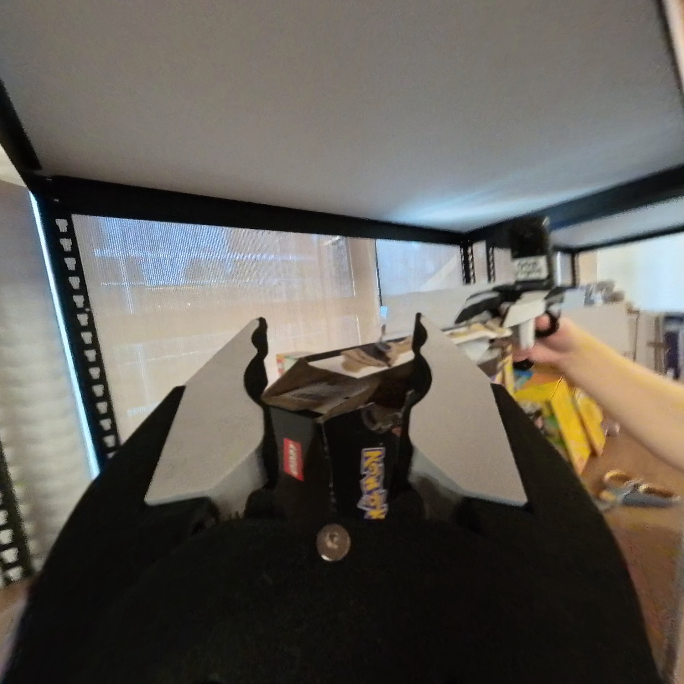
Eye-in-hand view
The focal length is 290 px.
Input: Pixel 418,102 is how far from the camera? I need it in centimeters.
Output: 36.4 centimeters
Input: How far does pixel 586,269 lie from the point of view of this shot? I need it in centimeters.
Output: 208.9 centimeters
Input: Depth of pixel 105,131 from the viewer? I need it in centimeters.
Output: 36.4 centimeters
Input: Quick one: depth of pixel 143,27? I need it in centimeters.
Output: 24.4 centimeters
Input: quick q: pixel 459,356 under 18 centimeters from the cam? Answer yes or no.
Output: yes
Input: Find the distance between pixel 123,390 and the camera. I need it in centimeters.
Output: 51.1 centimeters
